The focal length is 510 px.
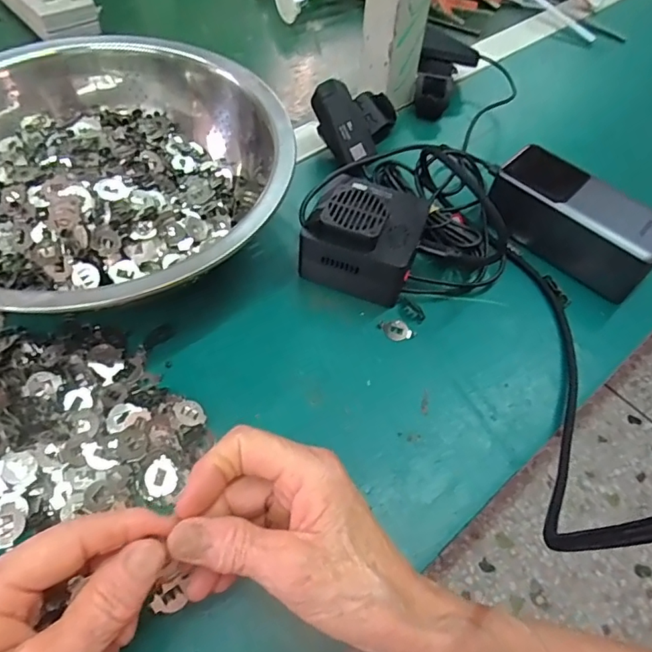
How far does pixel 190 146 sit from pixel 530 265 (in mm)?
291

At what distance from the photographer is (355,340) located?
0.349 m

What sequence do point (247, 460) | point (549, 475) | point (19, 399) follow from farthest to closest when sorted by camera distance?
point (549, 475), point (19, 399), point (247, 460)

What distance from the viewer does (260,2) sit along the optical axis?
2.158 feet

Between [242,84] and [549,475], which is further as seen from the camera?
[549,475]

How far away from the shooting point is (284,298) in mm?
367

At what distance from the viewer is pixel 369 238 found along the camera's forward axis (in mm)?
327

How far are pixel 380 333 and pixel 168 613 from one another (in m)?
0.208

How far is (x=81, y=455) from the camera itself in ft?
0.913

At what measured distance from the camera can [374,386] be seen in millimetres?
330

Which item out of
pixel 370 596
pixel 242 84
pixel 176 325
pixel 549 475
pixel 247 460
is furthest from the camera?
pixel 549 475

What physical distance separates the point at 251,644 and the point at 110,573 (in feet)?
0.285

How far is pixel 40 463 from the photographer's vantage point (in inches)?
10.73

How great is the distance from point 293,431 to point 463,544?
0.828m

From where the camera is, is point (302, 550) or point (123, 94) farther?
point (123, 94)

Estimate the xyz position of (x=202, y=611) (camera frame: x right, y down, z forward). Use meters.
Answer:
(-0.061, 0.142, 0.251)

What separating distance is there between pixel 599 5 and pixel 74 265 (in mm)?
713

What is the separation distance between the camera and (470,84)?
1.782 feet

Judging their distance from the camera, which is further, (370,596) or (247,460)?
(247,460)

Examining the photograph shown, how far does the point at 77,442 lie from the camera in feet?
0.923

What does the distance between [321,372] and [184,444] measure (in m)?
0.097

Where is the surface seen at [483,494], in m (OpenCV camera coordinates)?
(0.091, 0.098, 0.292)

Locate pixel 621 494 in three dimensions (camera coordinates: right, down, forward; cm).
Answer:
(64.8, 37.0, 109.8)
